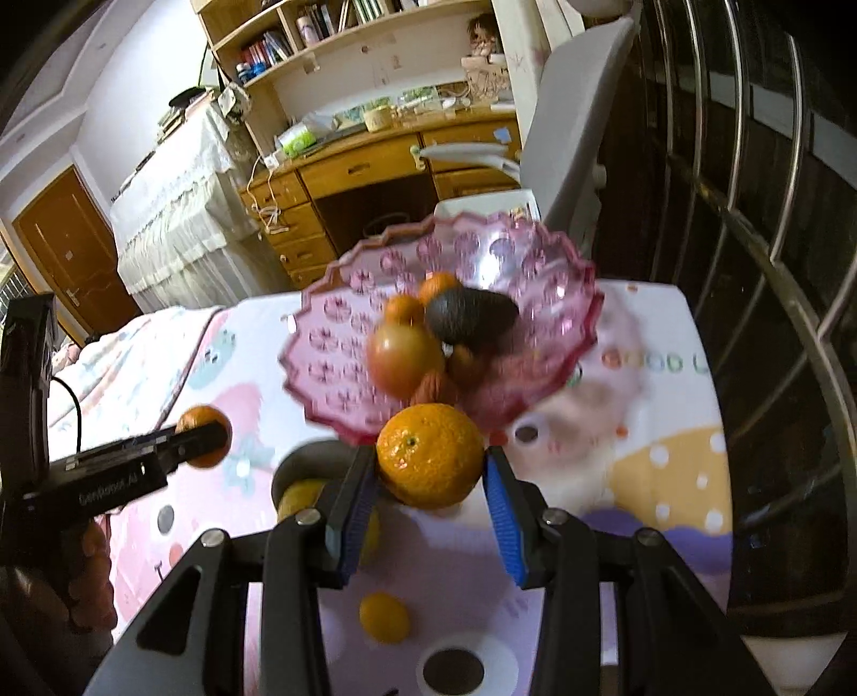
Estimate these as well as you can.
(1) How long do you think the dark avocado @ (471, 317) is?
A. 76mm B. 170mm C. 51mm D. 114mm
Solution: A
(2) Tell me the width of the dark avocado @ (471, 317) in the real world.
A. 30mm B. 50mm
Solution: B
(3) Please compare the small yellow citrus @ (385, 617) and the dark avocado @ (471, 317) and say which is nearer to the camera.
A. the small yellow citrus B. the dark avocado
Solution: A
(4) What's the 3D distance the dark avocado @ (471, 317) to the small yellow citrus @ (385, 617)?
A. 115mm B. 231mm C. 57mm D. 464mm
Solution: B
